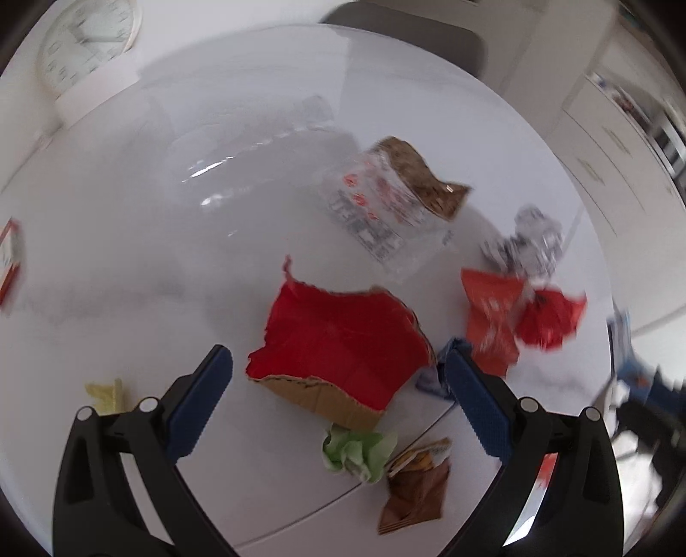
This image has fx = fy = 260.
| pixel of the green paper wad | x=356, y=454 |
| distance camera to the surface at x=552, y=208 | 0.240m |
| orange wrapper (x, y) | x=489, y=317 |
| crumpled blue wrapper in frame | YES |
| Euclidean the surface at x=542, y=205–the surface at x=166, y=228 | 0.387m |
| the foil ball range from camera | 0.145m |
